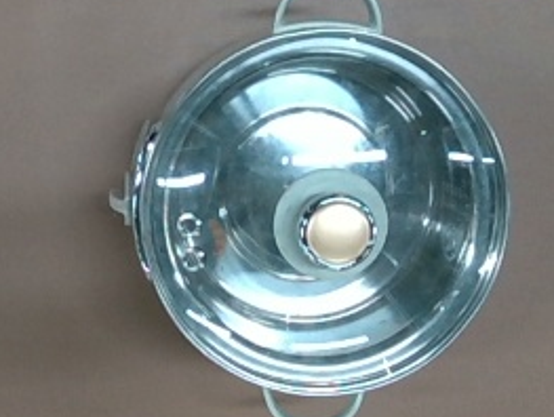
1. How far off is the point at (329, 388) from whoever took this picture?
55.2 centimetres.
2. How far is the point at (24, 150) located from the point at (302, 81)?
22.6 centimetres.
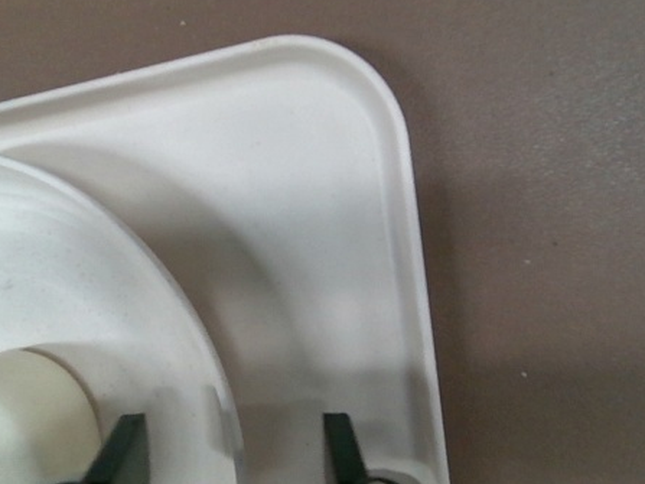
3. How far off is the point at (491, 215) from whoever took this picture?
15.9 centimetres.
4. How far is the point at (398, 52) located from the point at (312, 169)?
4.1 centimetres.
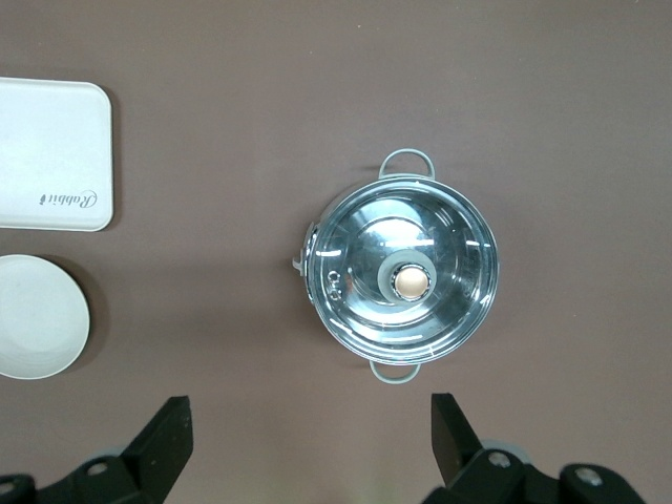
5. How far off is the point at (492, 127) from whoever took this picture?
61.8 centimetres.
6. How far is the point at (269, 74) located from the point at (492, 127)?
34.8 centimetres.
